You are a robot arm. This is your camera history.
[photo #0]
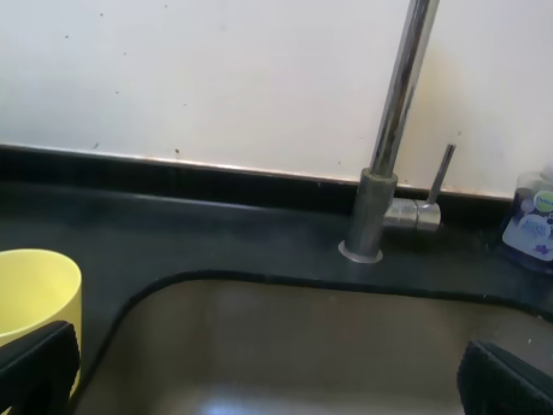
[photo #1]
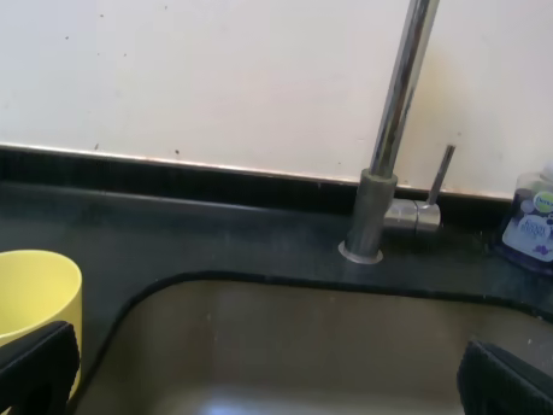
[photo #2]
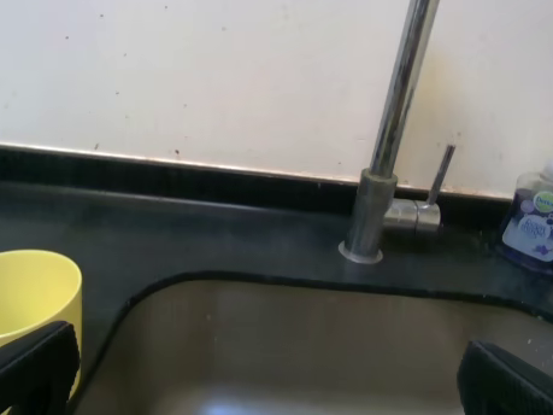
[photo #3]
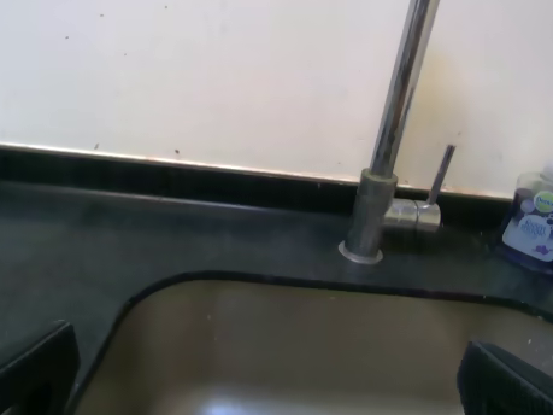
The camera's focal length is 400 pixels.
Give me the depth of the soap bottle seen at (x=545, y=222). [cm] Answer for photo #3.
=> 46.3
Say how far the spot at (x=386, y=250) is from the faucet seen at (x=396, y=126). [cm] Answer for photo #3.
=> 14.6
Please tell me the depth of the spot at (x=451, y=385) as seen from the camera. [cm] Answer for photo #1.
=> 41.9
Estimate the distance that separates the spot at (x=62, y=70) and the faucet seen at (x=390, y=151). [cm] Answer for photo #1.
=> 37.6
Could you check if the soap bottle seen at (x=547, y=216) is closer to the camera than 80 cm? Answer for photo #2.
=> yes
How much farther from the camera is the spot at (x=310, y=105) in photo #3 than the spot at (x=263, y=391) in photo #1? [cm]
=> 9.2
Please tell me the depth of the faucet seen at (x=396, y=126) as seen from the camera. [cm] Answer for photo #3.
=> 38.3
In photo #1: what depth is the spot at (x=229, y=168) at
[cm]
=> 49.5
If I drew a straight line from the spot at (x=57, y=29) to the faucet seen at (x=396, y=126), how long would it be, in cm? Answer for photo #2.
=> 37.7
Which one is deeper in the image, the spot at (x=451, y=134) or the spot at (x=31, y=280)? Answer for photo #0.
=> spot at (x=451, y=134)
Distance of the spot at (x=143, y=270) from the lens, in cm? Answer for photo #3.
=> 36.3
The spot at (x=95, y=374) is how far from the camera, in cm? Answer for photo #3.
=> 25.9
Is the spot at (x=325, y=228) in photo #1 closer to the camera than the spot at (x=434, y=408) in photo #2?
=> no
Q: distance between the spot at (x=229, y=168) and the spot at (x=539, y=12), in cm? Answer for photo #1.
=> 39.3
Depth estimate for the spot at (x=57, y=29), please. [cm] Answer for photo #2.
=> 42.7
